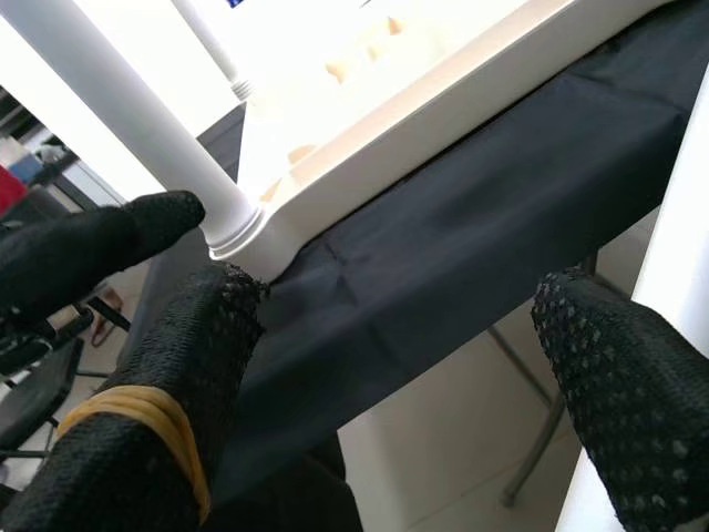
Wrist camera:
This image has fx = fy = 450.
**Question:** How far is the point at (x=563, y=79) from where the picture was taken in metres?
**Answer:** 0.295

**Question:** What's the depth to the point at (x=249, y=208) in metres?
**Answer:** 0.307

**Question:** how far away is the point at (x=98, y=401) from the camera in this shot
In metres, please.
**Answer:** 0.058

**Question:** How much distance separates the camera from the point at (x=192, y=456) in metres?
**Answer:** 0.062

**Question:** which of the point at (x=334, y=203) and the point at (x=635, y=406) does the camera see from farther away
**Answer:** point at (x=334, y=203)

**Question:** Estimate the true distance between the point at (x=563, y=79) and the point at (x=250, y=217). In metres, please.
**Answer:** 0.229

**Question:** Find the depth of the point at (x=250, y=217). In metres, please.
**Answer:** 0.304

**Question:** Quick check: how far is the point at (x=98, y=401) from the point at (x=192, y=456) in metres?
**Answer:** 0.015

